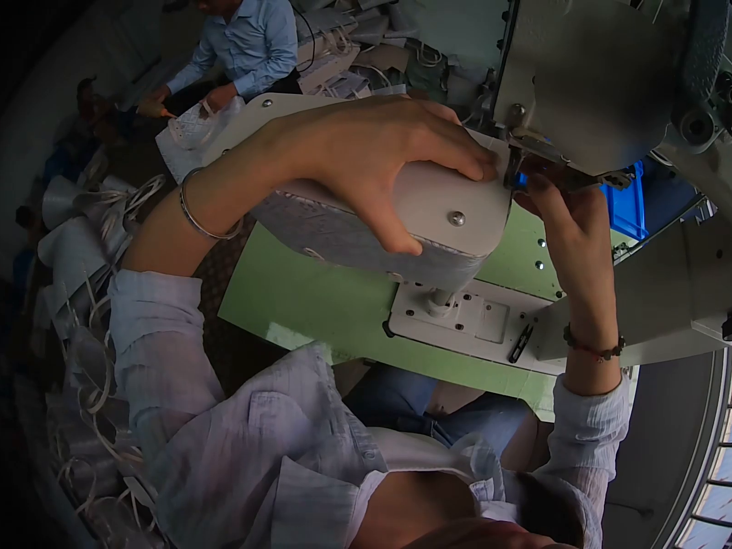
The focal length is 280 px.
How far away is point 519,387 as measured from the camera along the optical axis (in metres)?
0.55

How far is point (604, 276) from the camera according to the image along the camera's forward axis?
0.495ft

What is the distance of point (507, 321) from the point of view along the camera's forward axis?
23.48 inches

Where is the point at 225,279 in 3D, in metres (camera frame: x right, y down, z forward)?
(-0.411, 0.014, 0.748)

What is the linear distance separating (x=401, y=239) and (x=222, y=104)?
94.3cm

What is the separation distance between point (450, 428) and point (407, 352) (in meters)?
0.22

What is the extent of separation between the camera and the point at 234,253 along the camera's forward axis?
0.77 meters

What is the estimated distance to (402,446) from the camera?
0.27 m

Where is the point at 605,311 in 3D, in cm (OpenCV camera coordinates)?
(18.1, 2.9, 15.7)

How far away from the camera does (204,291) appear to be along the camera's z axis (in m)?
0.72

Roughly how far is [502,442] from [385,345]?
0.40 m

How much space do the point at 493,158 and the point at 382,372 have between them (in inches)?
21.51

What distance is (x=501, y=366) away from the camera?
1.863ft

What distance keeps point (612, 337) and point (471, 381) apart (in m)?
0.45

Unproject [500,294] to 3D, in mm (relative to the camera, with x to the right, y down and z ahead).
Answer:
(319, 49, 618)

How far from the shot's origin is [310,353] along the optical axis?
47.4 centimetres

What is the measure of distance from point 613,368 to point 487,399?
52.7cm

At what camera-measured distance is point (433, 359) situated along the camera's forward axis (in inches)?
23.87
